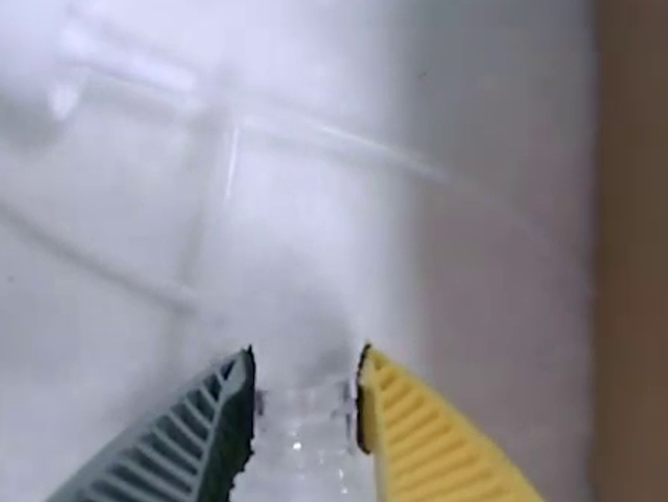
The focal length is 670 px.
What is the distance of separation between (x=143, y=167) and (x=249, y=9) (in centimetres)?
3.4

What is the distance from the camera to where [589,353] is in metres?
0.13

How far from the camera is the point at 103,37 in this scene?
4.63 inches

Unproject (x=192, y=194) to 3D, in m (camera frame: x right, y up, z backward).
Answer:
(-0.026, 0.011, -0.125)

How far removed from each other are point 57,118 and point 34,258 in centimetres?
2.8

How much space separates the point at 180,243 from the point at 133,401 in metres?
0.04

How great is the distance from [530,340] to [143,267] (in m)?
0.08

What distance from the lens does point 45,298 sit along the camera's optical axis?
13.2cm

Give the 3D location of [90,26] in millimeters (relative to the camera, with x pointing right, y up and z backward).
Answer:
(-42, 39, -117)

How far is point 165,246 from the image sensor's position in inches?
5.03

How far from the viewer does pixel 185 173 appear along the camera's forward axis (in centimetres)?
12.4

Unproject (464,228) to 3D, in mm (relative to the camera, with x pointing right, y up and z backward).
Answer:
(25, 4, -128)

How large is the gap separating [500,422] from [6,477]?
0.10m

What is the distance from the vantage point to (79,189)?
125 mm

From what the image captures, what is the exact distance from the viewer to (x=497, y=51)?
11.9 cm

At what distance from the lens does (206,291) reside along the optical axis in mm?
131

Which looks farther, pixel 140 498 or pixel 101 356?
pixel 101 356

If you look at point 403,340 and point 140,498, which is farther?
point 403,340

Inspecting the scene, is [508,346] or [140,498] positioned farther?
[508,346]

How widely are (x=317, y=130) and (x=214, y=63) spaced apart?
2.1 centimetres

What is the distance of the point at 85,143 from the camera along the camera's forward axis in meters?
0.12
